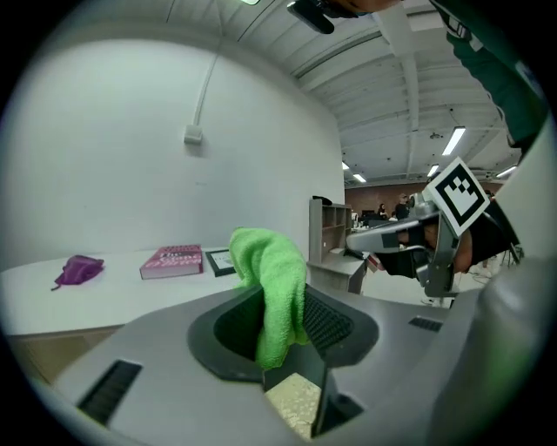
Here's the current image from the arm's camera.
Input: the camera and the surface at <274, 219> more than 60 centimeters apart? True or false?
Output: true
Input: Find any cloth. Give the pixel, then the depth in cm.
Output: <276, 283>, 9.9 centimeters
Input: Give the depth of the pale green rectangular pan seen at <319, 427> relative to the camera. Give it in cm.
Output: I can't answer that: there isn't a pale green rectangular pan in the photo.
